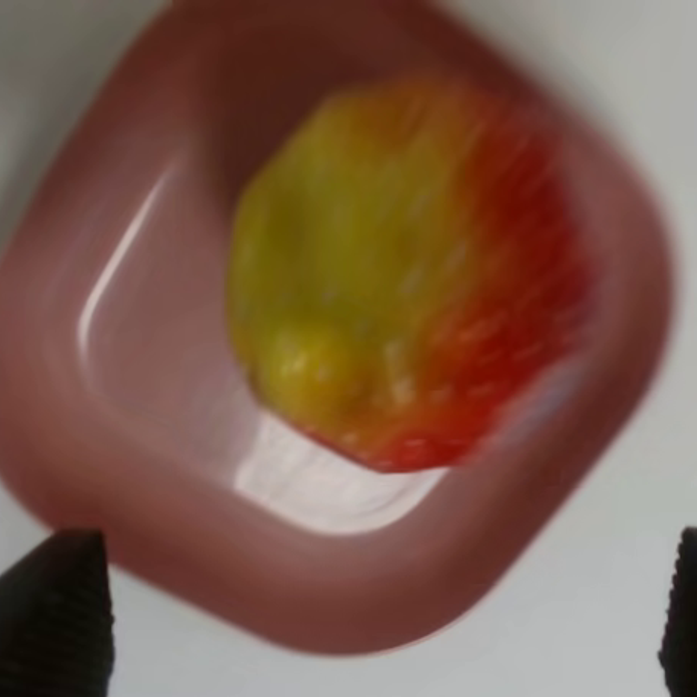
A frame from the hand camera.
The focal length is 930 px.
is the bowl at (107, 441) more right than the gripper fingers No.
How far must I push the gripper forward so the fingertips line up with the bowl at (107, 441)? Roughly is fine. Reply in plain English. Estimated 9 centimetres.
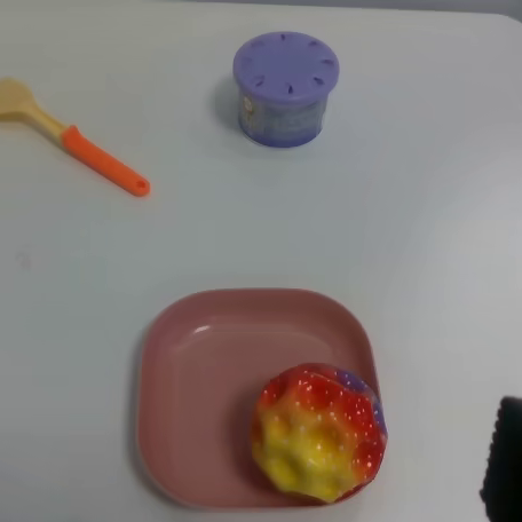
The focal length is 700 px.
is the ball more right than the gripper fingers Yes.
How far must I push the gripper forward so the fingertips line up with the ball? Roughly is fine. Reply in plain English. Estimated 17 centimetres.
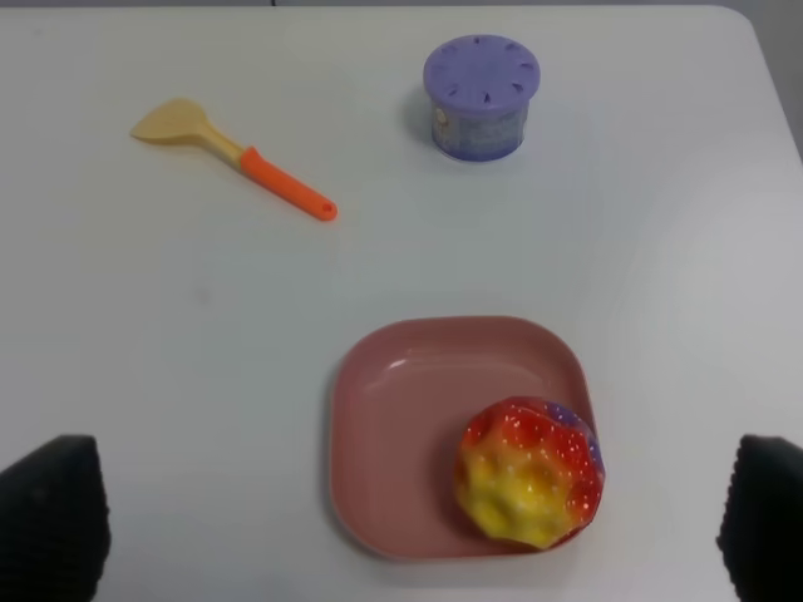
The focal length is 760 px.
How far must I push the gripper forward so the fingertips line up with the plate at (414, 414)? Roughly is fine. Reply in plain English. Estimated 25 centimetres.
